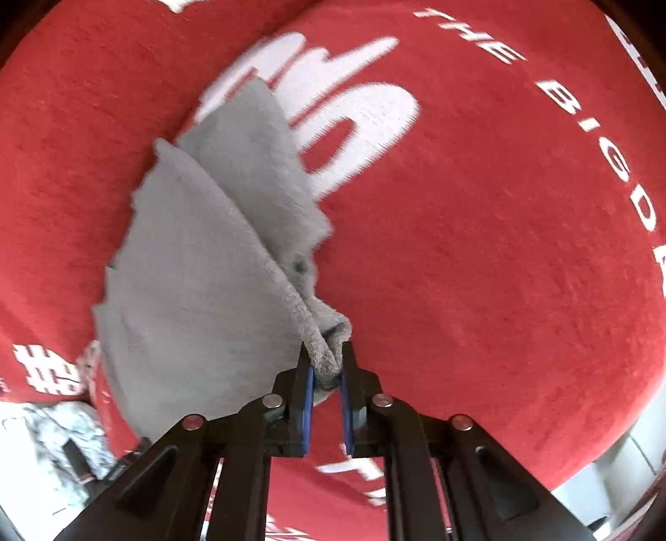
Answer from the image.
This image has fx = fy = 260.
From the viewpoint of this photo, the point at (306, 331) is 0.117 meters away.
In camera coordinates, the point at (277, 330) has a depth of 0.149 meters.
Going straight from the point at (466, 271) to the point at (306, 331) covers 0.078 meters.
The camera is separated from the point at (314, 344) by 0.113 meters.
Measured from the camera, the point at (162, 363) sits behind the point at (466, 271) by 0.096 meters.
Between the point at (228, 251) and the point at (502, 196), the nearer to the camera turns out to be the point at (502, 196).
